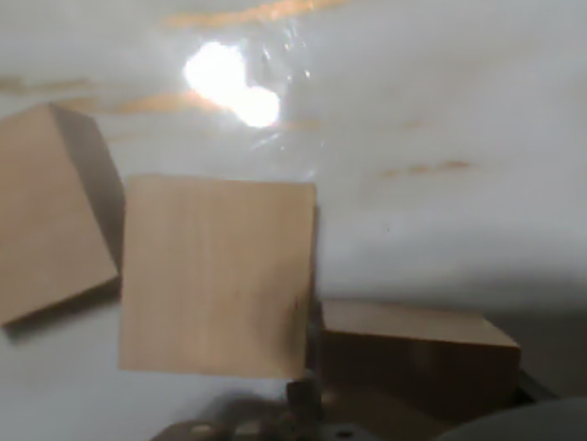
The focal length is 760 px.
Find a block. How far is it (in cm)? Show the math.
Pixel: (217, 275)
Edge pixels: (211, 374), (222, 181)
Apparent size = sqrt((222 - 211)^2 + (374 - 181)^2) = 193 px
Physical size: about 4.9 cm
Depth = focal length * physical size / apparent size = 760 * 4.9 / 193 = 19.3 cm
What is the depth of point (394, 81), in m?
0.239
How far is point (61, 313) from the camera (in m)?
0.244
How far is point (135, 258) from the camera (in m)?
0.192
